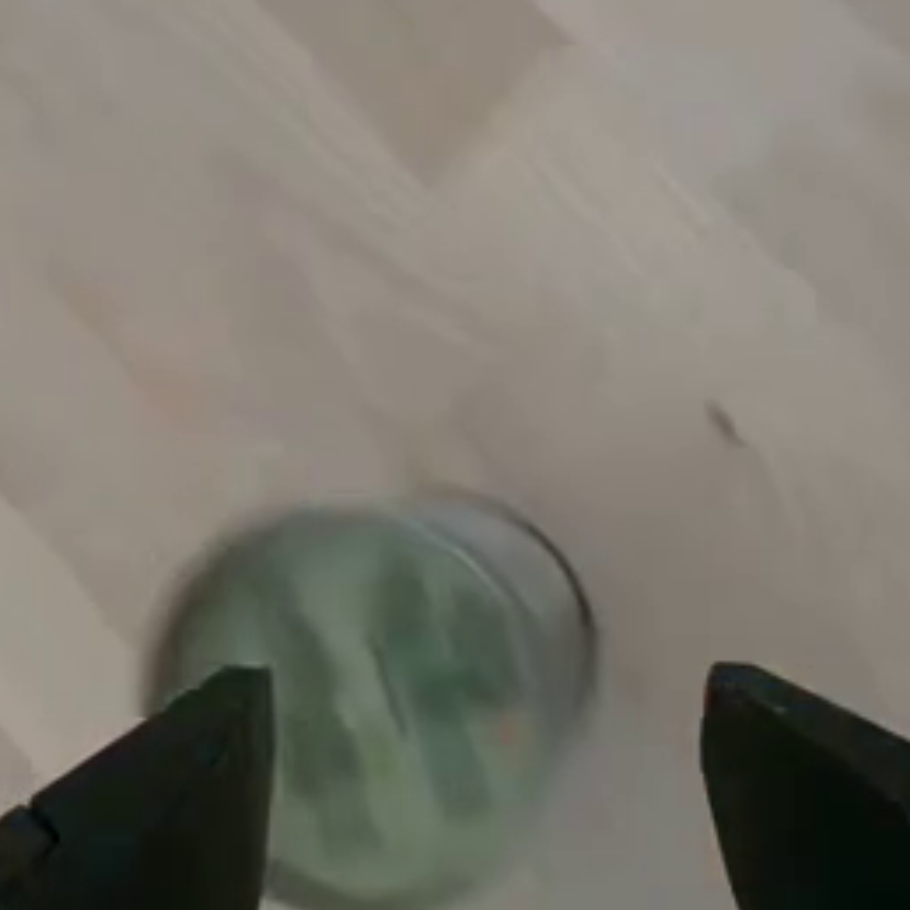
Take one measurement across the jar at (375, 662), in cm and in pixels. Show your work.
Actual size ≈ 7.8 cm
Edges: (281, 515), (506, 865)
Apparent size = √((506 − 281)² + (865 − 515)²) = 416 px
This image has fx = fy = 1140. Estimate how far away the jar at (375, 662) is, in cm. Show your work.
Depth = focal length × actual size ÷ apparent size = 1140 × 7.8 ÷ 416 = 21.4 cm
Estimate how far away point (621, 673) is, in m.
0.274
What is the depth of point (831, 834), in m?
0.081
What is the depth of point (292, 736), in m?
0.219
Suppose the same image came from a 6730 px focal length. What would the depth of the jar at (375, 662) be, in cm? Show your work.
Depth = focal length × actual size ÷ apparent size = 6730 × 7.8 ÷ 416 = 126.2 cm
